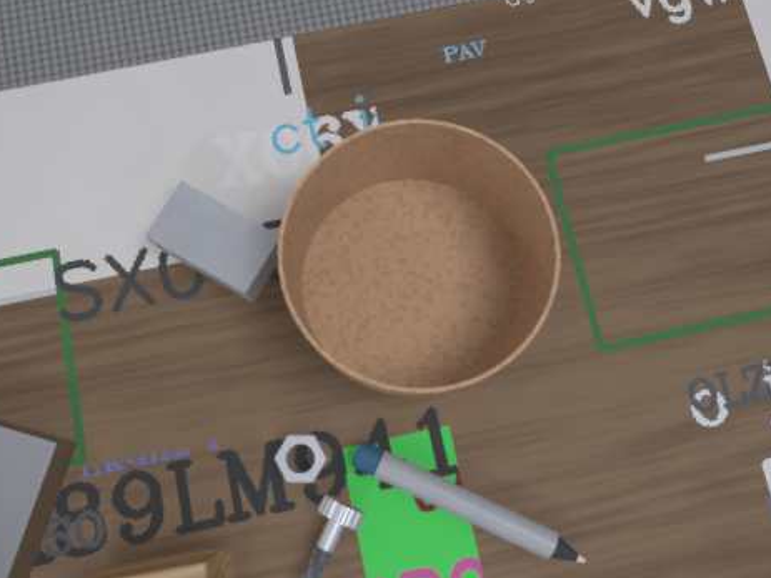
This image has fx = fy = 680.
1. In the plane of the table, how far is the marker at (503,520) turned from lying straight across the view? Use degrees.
roughly 25°
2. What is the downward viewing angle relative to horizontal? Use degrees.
roughly 78°
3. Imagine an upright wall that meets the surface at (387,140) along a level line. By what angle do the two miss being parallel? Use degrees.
roughly 1°
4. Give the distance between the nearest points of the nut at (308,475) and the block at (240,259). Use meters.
roughly 0.063 m
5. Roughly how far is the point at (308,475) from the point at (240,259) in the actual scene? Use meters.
roughly 0.097 m
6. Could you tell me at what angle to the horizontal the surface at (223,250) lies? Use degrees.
roughly 0°
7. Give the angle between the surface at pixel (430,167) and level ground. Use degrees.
roughly 87°
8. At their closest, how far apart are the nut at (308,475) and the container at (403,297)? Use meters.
roughly 0.029 m
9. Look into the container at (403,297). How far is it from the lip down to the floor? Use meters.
roughly 0.053 m
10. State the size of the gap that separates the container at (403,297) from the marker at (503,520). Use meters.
roughly 0.022 m
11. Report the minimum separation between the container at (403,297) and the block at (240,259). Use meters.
roughly 0.008 m
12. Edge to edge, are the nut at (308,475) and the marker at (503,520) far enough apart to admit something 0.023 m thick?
no
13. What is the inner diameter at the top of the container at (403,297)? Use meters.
roughly 0.103 m
